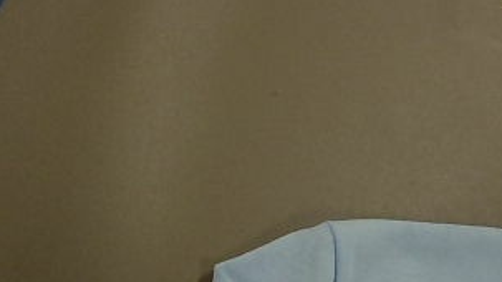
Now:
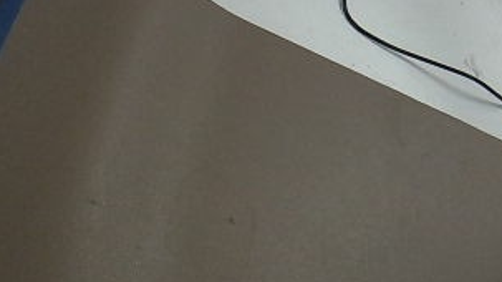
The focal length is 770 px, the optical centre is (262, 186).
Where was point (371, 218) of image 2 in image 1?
[425, 98]
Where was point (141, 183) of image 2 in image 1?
[182, 55]
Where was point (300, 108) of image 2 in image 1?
out of view
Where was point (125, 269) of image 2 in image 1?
[165, 134]
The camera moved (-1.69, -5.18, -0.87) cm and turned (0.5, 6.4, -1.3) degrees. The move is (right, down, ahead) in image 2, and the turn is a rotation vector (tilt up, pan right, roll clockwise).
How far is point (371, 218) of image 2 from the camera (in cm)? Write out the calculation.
Match in image 1: (425, 98)
Lens distortion: small
Corrected for the turn = (425, 98) rotated by (-0.5, -6.4, 1.3) degrees = (339, 109)
Disparity in y = 109 - 218 = -109 px
Pixels from centre = 109 - 186 = -77 px
Depth = (focal length × move down - pixels from centre × move ahead) / disparity = (770 × (-5.18) - (-77) × (-0.87)) / (-109) = (-3988.6 - 66.99) / (-109) = -4055.59 / (-109) = 37.2 cm
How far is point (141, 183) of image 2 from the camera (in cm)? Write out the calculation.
Match in image 1: (182, 55)
Lens distortion: small
Corrected for the turn = (182, 55) rotated by (-0.5, -6.4, 1.3) degrees = (97, 57)
Disparity in y = 57 - 183 = -126 px
Pixels from centre = 57 - 186 = -129 px
Depth = (focal length × move down - pixels from centre × move ahead) / disparity = (770 × (-5.18) - (-129) × (-0.87)) / (-126) = (-3988.6 - 112.23) / (-126) = -4100.83 / (-126) = 32.5 cm
